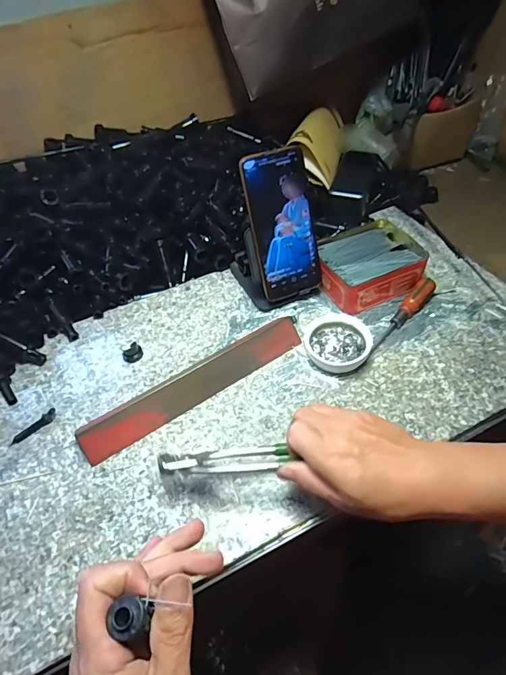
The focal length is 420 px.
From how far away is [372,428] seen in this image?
33.5 centimetres

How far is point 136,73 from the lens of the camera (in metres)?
0.626

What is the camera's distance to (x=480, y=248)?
2.185ft

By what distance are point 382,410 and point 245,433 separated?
0.143 m

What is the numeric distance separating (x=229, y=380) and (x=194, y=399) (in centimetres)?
4.4

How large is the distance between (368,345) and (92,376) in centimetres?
32.0

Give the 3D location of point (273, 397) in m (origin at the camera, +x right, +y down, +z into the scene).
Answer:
(0.022, 0.065, 0.459)

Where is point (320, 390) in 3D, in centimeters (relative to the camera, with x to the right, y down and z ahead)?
(7.3, 5.7, 46.0)

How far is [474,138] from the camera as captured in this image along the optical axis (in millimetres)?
824

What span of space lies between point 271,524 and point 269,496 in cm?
2.4

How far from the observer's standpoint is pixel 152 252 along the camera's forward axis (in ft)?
1.947

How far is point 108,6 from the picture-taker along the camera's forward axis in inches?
22.27

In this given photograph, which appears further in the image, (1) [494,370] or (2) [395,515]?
(1) [494,370]

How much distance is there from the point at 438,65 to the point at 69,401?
83.1 centimetres

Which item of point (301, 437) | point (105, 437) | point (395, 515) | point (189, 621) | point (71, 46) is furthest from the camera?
point (71, 46)

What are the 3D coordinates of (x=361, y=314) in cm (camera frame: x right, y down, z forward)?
(13.7, -2.8, 53.3)

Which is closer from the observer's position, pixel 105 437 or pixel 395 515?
pixel 395 515

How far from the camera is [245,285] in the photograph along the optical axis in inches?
22.98

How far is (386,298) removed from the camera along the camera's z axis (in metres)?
0.540

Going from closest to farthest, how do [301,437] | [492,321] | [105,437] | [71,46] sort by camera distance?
1. [301,437]
2. [105,437]
3. [492,321]
4. [71,46]

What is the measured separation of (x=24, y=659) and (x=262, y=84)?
0.690 metres

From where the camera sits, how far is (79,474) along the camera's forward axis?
0.415 metres
